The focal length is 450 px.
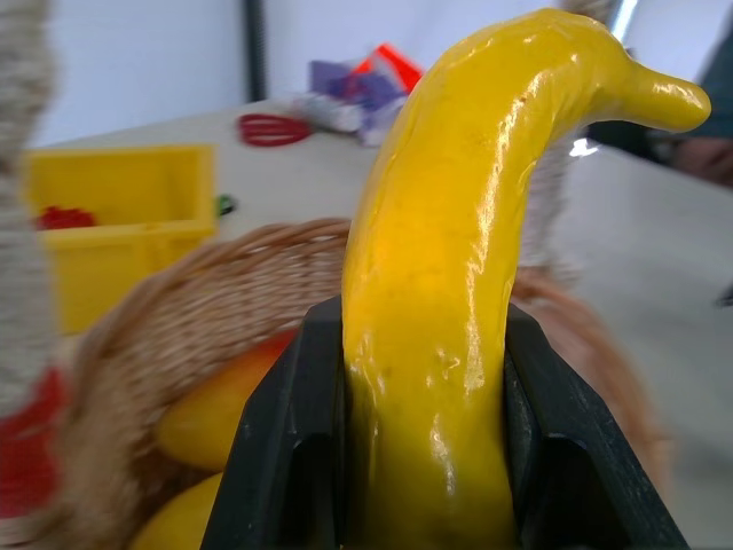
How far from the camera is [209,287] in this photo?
209mm

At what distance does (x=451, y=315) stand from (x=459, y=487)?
0.024 metres

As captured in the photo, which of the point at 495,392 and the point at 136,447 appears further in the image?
the point at 136,447

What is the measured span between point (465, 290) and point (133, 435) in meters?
0.160

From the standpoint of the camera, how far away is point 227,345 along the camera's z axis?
22.0 cm

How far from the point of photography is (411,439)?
63 mm

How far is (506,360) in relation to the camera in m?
0.073

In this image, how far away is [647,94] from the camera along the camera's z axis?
114 mm

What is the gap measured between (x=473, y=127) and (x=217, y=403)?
15.9 cm

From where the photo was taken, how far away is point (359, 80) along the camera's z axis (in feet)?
1.958

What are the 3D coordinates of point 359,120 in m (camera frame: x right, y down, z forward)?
(-0.010, -0.193, 0.561)

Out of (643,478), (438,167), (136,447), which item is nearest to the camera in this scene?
(643,478)

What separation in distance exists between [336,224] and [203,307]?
7.4 centimetres

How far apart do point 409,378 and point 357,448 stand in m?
0.013

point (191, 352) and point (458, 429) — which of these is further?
point (191, 352)

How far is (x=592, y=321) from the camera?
17.1 cm

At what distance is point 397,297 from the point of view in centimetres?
6.9

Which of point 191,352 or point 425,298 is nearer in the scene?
point 425,298

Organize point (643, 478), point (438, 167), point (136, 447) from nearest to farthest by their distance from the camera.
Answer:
point (643, 478), point (438, 167), point (136, 447)

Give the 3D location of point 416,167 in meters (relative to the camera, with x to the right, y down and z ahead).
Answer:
(0.008, -0.019, 0.078)

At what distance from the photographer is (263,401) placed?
6.4 centimetres

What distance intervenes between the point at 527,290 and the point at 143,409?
0.539ft

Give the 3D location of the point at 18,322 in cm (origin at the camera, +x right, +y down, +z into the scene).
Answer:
(-5.5, 0.7, 7.0)
